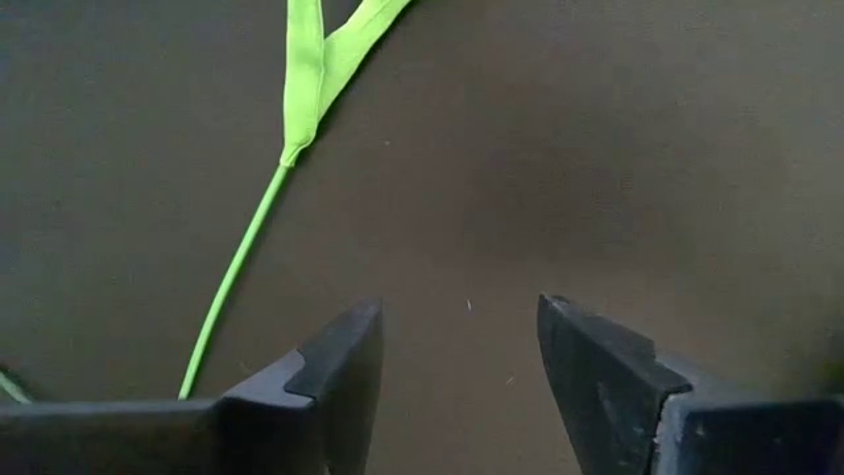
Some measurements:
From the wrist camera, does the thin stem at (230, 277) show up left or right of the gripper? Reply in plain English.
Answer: Aligning the TCP with the thin stem at (230, 277) requires a shift to the left.
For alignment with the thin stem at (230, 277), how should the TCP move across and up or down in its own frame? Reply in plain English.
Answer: Aligning the claw with the thin stem at (230, 277) in gripper coordinates takes 11.8cm to the left and 4.4cm down.
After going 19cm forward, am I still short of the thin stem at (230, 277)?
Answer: No.
